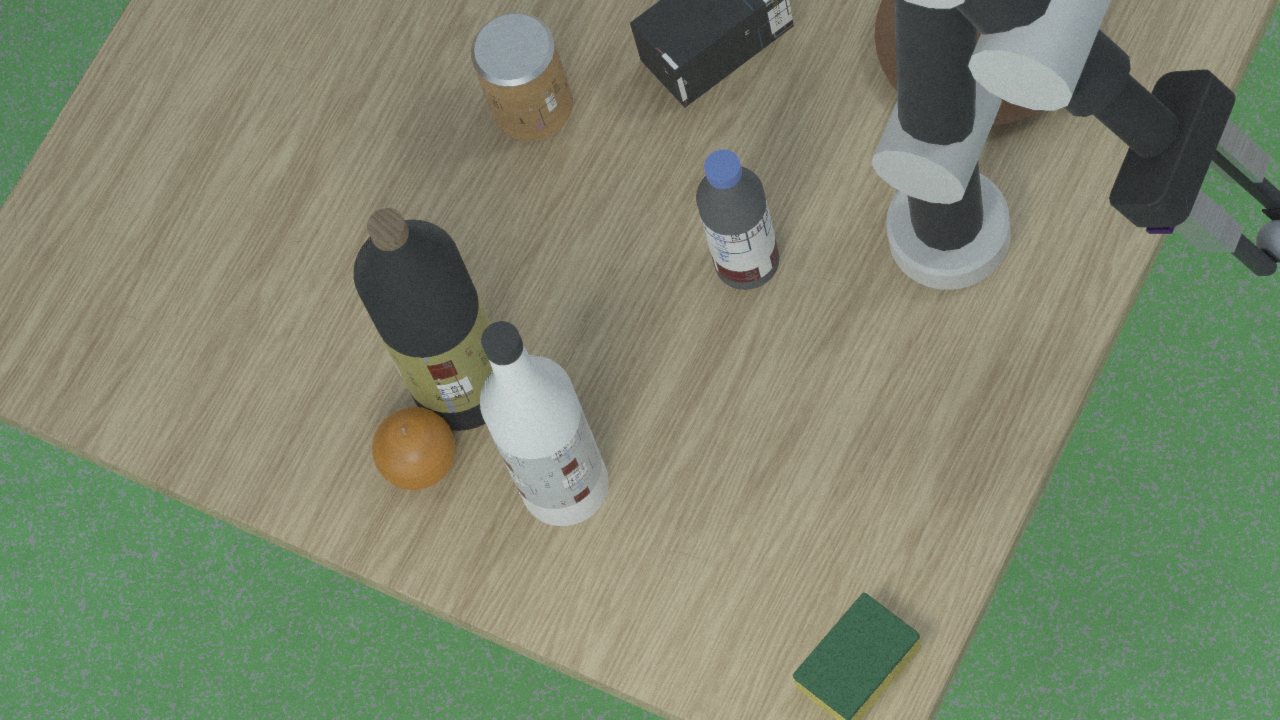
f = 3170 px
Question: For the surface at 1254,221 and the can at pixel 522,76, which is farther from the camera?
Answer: The surface at 1254,221.

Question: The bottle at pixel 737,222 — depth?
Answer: 2.64 m.

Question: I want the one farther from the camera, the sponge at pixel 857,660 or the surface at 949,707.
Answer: The surface at 949,707.

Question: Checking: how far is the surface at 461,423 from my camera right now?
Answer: 2.72 m.

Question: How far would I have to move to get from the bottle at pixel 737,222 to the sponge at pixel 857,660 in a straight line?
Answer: 0.38 m.

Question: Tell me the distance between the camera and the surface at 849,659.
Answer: 2.57 m.

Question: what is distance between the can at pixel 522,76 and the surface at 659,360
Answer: 0.27 m.

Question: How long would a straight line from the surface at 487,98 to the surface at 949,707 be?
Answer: 0.92 m.

